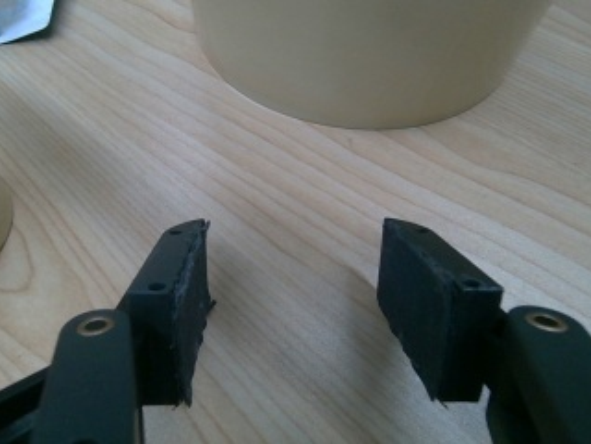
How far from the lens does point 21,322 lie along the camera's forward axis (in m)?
0.099

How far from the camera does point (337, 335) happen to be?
4.15 inches

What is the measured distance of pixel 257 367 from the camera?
3.91 inches

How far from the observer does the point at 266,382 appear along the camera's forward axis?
3.85 inches

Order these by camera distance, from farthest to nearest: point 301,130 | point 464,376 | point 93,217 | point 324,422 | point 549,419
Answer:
1. point 301,130
2. point 93,217
3. point 324,422
4. point 464,376
5. point 549,419

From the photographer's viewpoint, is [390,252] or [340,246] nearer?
[390,252]

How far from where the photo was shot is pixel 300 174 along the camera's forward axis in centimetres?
13.2

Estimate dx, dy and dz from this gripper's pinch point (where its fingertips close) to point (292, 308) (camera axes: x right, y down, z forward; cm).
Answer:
(0.1, 1.5, -0.5)

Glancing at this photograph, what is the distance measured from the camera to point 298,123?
14.4cm

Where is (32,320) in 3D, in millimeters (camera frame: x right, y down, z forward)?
(-70, 26, 100)

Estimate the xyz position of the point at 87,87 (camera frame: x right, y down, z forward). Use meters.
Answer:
(-0.080, -0.052, 0.147)

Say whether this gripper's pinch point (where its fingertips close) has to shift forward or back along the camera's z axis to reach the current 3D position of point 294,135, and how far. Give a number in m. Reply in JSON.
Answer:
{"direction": "forward", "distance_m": 0.028}

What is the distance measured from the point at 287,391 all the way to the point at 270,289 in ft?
0.087

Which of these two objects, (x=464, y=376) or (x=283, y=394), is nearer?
(x=464, y=376)

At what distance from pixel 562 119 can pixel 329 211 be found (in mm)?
97

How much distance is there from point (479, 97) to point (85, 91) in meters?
0.146

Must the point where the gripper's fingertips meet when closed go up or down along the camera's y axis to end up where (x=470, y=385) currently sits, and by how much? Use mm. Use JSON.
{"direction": "down", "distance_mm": 20}

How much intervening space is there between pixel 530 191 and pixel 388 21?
2.81 inches

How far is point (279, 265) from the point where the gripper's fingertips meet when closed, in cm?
0.5

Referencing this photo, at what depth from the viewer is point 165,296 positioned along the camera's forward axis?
2.47 inches

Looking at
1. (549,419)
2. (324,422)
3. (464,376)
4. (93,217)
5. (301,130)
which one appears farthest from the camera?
(301,130)

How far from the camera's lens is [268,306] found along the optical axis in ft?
0.354

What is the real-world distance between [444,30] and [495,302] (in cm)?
8.1

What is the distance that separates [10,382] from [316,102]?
0.120m

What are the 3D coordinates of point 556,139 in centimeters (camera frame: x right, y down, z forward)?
(9.1, -2.9, 14.9)

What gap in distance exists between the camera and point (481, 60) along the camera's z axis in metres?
0.131

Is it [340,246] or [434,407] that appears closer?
[434,407]
